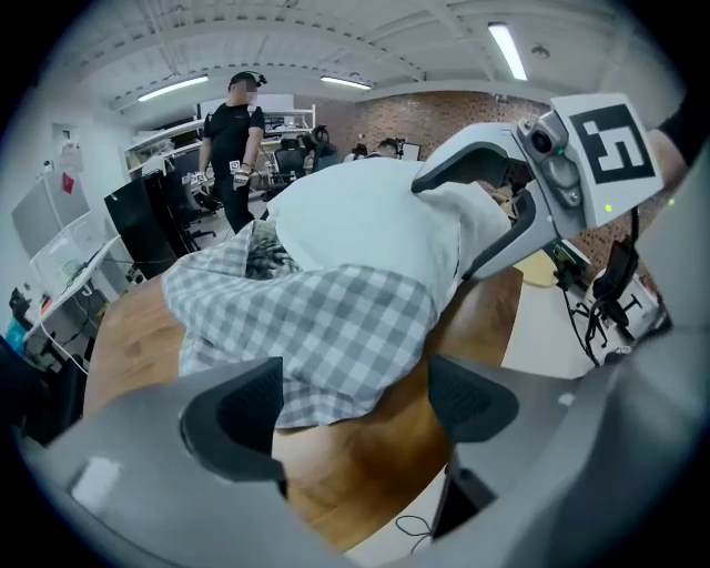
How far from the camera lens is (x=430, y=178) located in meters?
0.150

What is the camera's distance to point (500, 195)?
6.519ft

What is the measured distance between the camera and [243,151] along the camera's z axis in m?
0.804

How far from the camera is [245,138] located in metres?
0.769

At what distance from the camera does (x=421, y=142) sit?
2813 millimetres

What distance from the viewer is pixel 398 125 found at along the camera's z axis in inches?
116.54

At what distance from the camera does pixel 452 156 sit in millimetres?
132
